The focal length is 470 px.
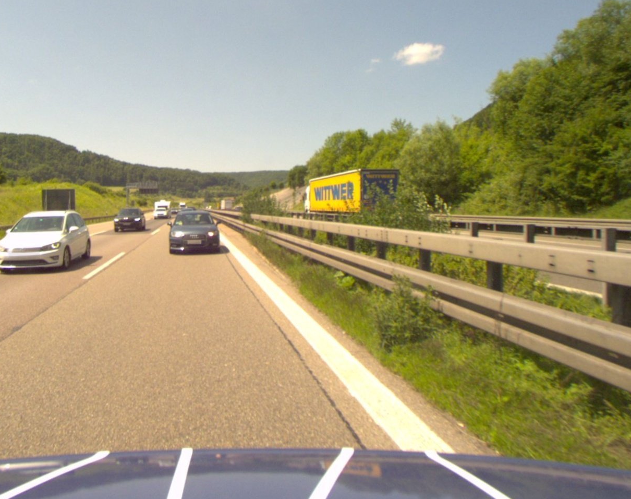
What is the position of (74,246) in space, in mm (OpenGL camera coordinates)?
(-6658, 42, -11911)

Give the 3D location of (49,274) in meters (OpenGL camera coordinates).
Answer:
(-6.82, -0.71, -10.96)

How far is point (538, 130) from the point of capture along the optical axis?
133 ft

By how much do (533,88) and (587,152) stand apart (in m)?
11.5

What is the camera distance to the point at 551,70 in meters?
42.5

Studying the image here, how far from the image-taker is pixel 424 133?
2023 inches

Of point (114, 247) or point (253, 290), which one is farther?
point (114, 247)

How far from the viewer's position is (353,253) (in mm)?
9727

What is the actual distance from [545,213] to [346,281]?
109 feet

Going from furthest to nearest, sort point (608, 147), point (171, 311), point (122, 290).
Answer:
point (608, 147)
point (122, 290)
point (171, 311)

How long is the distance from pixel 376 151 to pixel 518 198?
38.9 m

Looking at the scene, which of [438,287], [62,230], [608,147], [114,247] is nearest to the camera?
[438,287]

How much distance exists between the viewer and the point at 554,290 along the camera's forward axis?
3903 millimetres

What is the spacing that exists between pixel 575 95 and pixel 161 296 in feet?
130

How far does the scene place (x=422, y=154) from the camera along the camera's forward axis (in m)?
49.7

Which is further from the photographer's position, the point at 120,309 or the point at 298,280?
the point at 298,280

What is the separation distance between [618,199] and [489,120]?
2537cm

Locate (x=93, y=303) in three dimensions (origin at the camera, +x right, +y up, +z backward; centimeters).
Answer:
(-391, -97, -773)

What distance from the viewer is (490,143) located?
5375 centimetres

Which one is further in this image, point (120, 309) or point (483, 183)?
point (483, 183)

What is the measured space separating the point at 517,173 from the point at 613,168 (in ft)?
25.0

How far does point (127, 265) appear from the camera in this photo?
12901mm

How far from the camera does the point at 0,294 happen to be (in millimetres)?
8406
